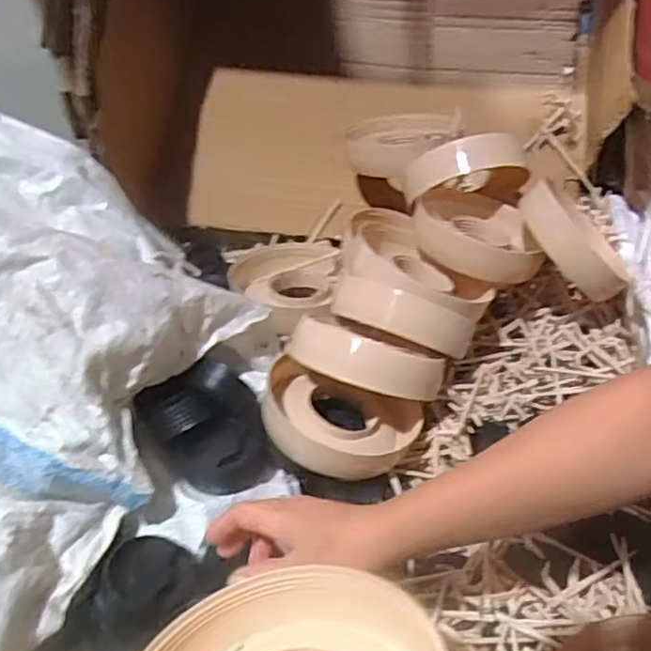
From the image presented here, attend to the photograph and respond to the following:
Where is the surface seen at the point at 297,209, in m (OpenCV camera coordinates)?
(-0.028, -0.156, 0.989)

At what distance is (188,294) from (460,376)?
320 millimetres

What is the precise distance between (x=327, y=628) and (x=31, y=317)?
33.7 centimetres

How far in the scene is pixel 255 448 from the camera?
0.64 m

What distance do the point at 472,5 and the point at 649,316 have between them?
0.58 meters

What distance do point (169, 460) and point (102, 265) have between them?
172 millimetres

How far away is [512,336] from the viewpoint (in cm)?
78.4

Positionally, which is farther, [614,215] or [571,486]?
[614,215]

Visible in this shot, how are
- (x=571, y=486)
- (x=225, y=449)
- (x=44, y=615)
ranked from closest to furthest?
(x=571, y=486), (x=44, y=615), (x=225, y=449)

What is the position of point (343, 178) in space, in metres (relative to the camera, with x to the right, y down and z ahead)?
(0.037, -0.201, 0.987)

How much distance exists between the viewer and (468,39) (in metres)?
1.00

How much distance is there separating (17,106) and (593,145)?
833 millimetres

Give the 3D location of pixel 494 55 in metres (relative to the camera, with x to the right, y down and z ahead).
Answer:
(0.253, -0.379, 0.983)

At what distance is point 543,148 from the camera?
35.86 inches

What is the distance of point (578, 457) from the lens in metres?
0.37

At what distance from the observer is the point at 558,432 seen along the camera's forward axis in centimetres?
37.4

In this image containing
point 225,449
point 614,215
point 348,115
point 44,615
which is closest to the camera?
point 44,615

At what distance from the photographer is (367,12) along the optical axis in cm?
104.6

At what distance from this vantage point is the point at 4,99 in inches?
43.95

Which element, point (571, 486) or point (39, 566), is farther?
point (39, 566)

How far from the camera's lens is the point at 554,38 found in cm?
96.4

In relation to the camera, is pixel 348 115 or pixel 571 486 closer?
pixel 571 486

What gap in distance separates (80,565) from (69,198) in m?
0.50
